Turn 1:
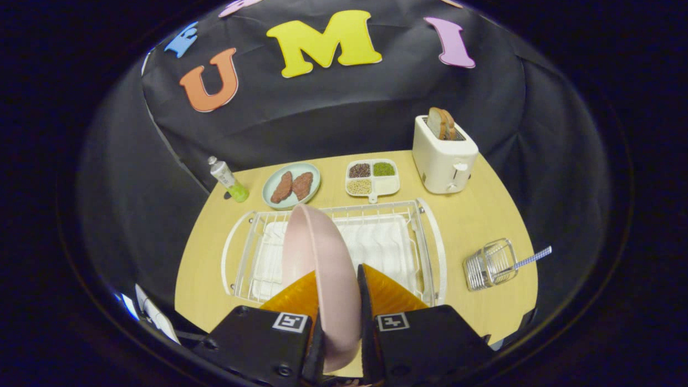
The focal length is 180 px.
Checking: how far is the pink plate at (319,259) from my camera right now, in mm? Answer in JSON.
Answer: {"result_mm": 91}
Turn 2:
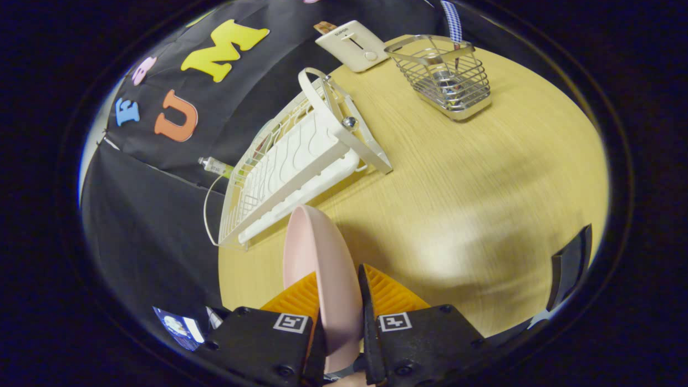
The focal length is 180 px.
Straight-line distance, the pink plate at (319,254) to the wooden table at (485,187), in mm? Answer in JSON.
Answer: {"result_mm": 145}
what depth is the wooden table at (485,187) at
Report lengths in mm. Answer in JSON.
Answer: {"result_mm": 118}
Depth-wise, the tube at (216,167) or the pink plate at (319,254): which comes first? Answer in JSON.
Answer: {"result": "pink plate"}
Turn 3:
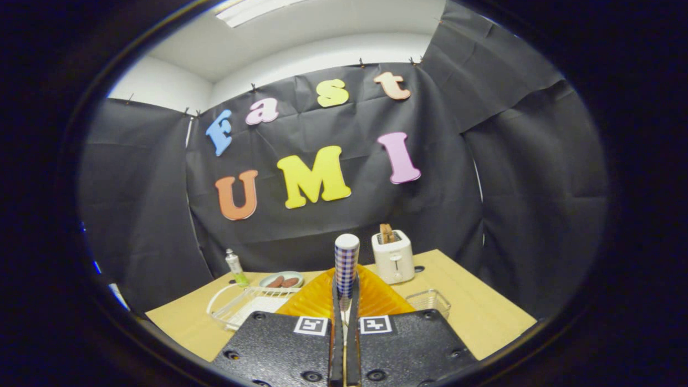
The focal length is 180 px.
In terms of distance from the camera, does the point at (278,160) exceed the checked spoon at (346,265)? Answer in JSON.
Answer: {"result": true}
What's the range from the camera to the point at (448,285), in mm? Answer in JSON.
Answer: {"result_mm": 393}
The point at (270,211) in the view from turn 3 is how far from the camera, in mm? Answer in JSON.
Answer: {"result_mm": 893}
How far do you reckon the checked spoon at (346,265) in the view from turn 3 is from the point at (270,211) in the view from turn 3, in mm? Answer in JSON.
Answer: {"result_mm": 891}
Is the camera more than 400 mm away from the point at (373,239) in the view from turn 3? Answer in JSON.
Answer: {"result": true}
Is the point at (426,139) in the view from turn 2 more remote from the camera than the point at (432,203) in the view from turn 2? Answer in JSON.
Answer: {"result": true}
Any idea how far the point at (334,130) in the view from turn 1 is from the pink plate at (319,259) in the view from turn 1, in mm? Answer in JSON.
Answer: {"result_mm": 651}
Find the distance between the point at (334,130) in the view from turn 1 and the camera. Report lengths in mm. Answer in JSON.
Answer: {"result_mm": 655}
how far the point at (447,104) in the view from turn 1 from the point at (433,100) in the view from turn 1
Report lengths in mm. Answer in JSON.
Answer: {"result_mm": 68}
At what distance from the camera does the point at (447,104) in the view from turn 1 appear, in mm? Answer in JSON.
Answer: {"result_mm": 535}
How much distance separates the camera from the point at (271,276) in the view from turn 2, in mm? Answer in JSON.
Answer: {"result_mm": 283}
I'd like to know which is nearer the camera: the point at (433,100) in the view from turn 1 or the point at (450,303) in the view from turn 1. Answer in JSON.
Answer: {"result": "point at (450,303) in the view from turn 1"}
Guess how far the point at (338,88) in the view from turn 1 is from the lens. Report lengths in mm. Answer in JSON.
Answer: {"result_mm": 520}
